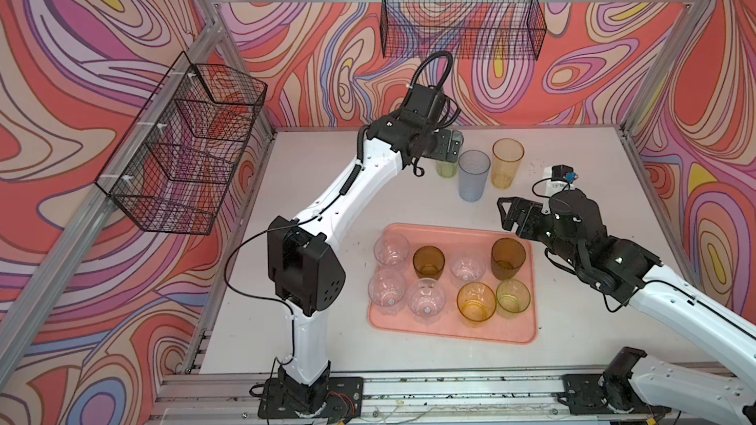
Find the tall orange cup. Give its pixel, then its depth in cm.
(507, 153), 98.9 cm
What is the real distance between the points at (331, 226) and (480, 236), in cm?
56.6
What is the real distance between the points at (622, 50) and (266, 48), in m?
0.990
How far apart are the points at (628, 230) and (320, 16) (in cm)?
98.7
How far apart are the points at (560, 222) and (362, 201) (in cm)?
30.1
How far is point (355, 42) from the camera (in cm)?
103.8
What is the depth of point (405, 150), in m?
0.603
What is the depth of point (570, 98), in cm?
119.5
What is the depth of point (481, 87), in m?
1.165
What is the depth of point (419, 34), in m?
1.025
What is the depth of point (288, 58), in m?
1.068
